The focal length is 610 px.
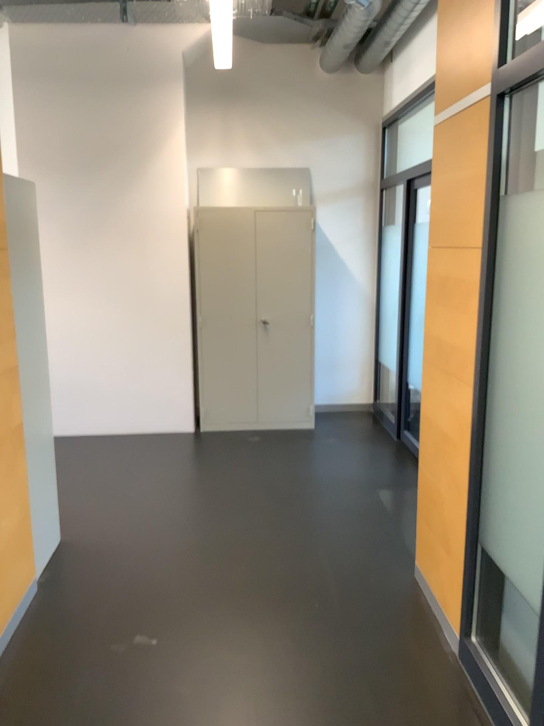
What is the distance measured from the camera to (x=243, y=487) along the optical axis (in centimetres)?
405

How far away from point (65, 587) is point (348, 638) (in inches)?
52.6

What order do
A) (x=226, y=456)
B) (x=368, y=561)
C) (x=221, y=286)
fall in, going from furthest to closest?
(x=221, y=286), (x=226, y=456), (x=368, y=561)

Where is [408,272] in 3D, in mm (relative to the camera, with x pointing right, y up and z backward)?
(1071, 646, -4758)

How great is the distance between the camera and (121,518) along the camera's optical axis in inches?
141

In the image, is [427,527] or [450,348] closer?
[450,348]

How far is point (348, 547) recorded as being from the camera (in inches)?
128

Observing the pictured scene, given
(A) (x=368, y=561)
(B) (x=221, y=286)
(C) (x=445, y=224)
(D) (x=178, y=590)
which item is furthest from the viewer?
(B) (x=221, y=286)

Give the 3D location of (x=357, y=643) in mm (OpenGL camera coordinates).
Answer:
(347, -1163, -2457)

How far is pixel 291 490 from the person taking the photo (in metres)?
4.01

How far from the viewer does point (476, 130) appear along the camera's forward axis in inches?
86.0

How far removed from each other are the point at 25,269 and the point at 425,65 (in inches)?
116

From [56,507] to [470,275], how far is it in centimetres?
273

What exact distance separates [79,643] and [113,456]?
224cm

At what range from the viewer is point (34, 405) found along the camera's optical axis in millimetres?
2789

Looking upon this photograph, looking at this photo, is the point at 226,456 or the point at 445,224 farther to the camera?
the point at 226,456

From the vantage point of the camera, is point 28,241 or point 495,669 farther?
point 28,241

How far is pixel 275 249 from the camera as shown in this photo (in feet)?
16.4

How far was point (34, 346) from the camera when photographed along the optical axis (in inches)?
109

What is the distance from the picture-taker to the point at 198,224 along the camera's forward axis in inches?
196

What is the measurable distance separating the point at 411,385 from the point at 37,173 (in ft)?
11.3

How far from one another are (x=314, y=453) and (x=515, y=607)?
261cm

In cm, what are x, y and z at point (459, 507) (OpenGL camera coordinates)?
(73, -59, -235)
